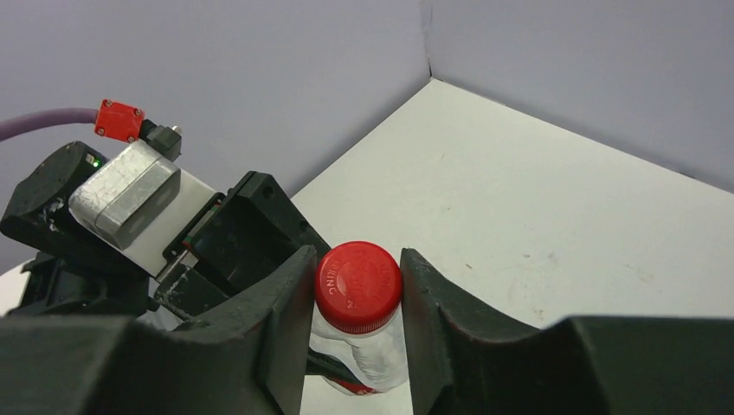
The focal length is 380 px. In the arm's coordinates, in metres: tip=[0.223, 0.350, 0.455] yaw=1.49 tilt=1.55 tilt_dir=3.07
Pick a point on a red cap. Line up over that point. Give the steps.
Red cap: at (357, 272)
Going straight down, the gripper lands: below the image
Gap right in the image ~ 0.004 m
Gap up in the image ~ -0.018 m, after correcting for the viewing angle (in raw pixels, the point is above the landing spot)
Image right, in the arm's axes = (cos(yaw), sin(yaw)) = (cos(1.49), sin(1.49)) = (0.081, 0.997)
Image up, in the arm's axes = (-sin(yaw), cos(yaw)) = (-0.997, 0.081)
Move = gap right * image right + gap up * image up = 0.004 * (0.081, 0.997) + (-0.018) * (-0.997, 0.081) = (0.018, 0.003) m
Goal = tip + move = (0.223, 0.350) + (0.018, 0.003) = (0.241, 0.353) m
Distance to move = sqrt(0.018**2 + 0.003**2) = 0.018 m
Lined up to begin with (within 0.02 m)? 0.018 < 0.02, so yes
